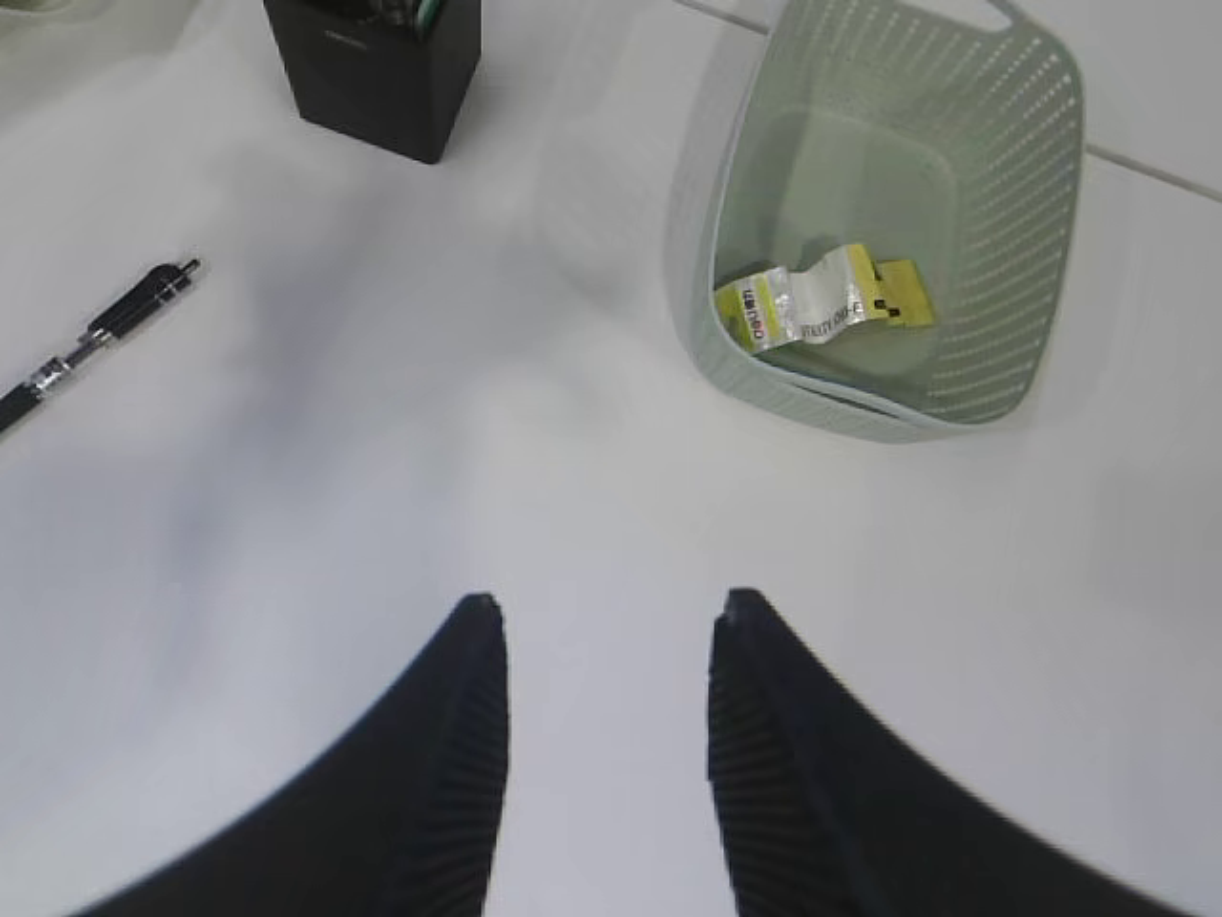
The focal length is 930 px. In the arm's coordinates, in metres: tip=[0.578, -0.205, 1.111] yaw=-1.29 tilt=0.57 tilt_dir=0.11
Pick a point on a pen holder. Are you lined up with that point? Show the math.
Pen holder: at (373, 67)
Going straight down, the gripper lands at: (515, 570)
Offset right in the picture ≈ -0.066 m
Offset up in the picture ≈ 0.220 m
Picture right, in the arm's axes = (cos(yaw), sin(yaw)) = (cos(-1.29), sin(-1.29)) = (0.277, -0.961)
Picture up, in the arm's axes = (-sin(yaw), cos(yaw)) = (0.961, 0.277)
Move = offset right × picture right + offset up × picture up = -0.066 × (0.277, -0.961) + 0.220 × (0.961, 0.277) = (0.193, 0.124) m
New position = tip + move = (0.578, -0.205) + (0.193, 0.124) = (0.771, -0.081) m
Distance to move = √(0.193² + 0.124²) = 0.229 m
Lined up (within 0.02 m)? 0.229 ≥ 0.02, so no
